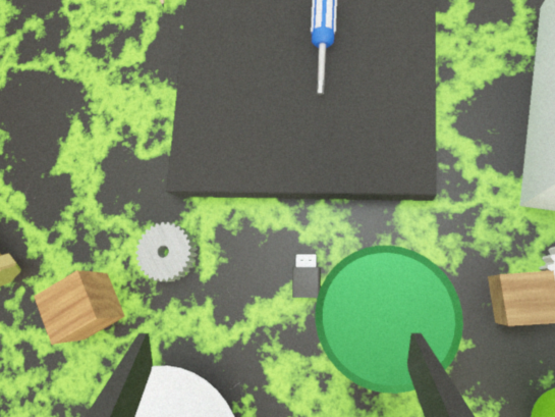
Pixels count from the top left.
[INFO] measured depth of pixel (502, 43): 34 centimetres
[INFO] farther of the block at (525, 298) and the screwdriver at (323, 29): the screwdriver
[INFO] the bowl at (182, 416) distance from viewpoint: 33 centimetres
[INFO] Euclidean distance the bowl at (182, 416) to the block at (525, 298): 25 centimetres
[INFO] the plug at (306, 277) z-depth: 33 centimetres
